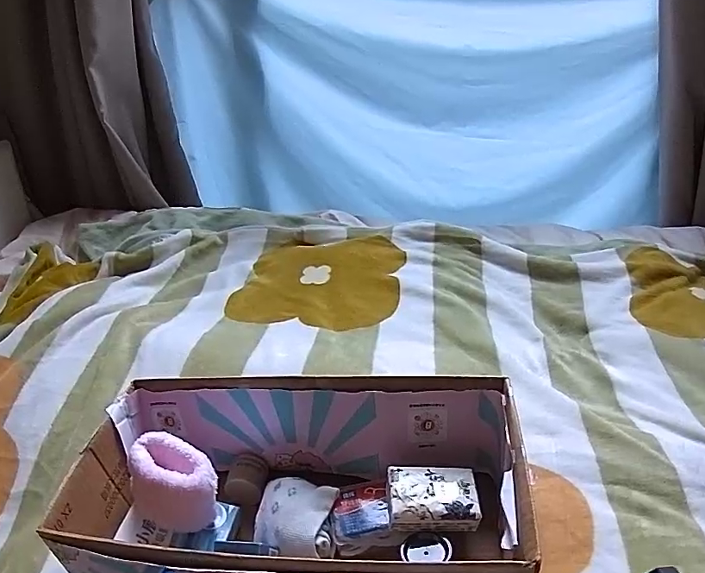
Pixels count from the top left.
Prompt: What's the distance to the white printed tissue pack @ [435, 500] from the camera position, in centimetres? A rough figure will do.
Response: 33 centimetres

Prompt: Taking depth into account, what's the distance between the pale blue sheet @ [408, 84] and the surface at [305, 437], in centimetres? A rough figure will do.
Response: 89 centimetres

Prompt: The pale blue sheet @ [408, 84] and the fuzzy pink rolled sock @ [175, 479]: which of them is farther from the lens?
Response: the pale blue sheet

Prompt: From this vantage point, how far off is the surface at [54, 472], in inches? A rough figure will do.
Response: 18 inches

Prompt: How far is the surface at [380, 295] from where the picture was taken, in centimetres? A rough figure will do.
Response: 71 centimetres

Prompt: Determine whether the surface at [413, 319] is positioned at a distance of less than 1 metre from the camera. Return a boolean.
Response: true

